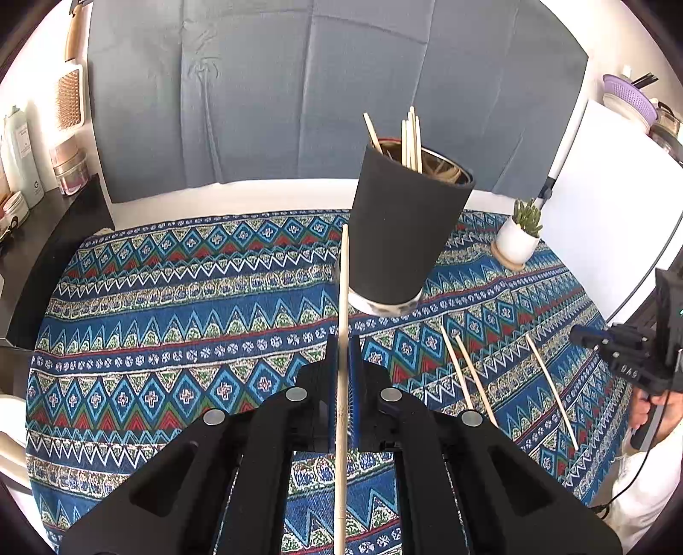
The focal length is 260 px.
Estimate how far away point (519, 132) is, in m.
0.48
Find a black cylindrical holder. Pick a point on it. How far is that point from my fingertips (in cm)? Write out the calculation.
Where the fingertips would meet: pixel (339, 347), depth ≈ 13.1 cm
Black cylindrical holder: pixel (404, 212), depth ≈ 20.7 cm
Forward = object depth - fingertip depth = 20.7 - 13.1 = 7.6 cm
Right of the fingertips ≈ 5.3 cm
Down from the fingertips ≈ -8.9 cm
Distance = sqrt(forward^2 + right^2 + down^2) = sqrt(7.6^2 + 5.3^2 + (-8.9)^2) = 12.8 cm
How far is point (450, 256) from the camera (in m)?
0.39
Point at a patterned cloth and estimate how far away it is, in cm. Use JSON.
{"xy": [164, 322], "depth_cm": 23.0}
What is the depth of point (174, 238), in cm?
31.0
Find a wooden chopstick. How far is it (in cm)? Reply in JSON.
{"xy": [529, 340], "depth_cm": 29.5}
